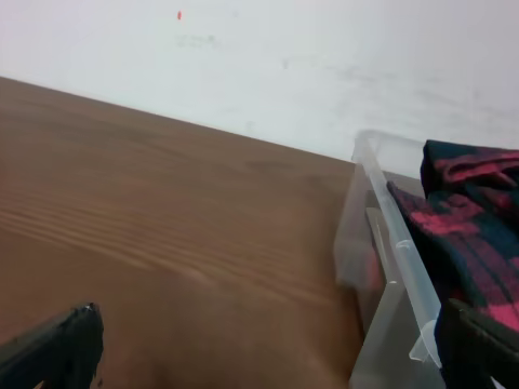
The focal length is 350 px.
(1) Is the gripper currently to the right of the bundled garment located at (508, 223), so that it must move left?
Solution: no
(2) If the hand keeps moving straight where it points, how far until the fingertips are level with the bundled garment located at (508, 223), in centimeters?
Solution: 11.9 centimeters or so.
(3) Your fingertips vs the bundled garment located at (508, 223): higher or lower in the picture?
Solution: In the picture, the fingertips appear lower than the bundled garment located at (508, 223).
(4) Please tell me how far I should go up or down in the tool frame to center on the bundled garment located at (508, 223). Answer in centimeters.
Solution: Shift 4.0 centimeters down.
